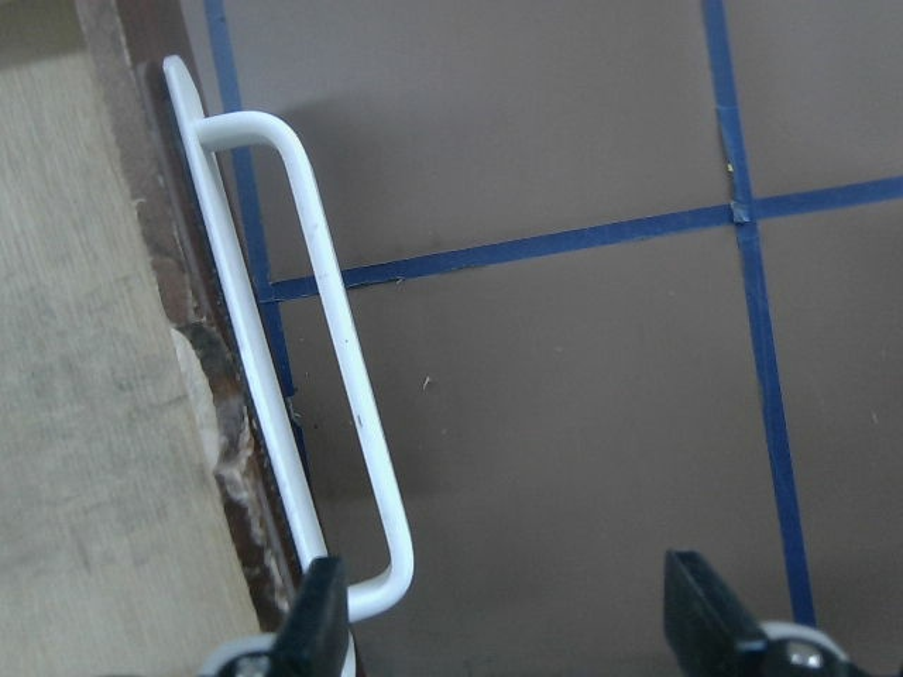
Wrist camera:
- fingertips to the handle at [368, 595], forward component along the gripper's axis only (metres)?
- 0.046 m
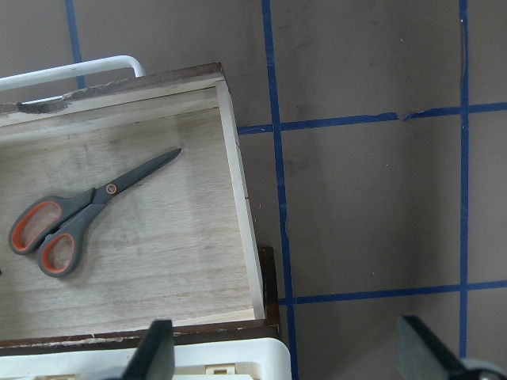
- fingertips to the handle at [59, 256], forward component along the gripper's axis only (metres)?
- 0.213 m
